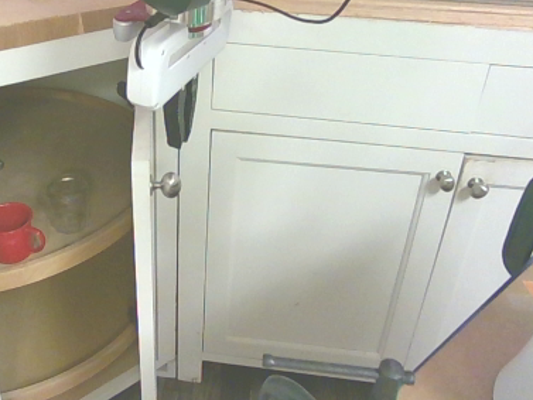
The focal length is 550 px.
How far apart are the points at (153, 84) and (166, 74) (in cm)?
2.6
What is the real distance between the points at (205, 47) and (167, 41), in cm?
10.4
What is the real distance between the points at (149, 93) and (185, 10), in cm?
13.4
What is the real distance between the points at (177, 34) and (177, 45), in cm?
1.3
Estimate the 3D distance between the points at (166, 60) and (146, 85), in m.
0.034
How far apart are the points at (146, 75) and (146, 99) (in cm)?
2.6
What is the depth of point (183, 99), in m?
0.646
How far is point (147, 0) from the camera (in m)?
0.443
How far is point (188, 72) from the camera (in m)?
0.621
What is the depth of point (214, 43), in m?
0.669
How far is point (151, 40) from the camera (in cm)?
54.3
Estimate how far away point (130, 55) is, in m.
0.548
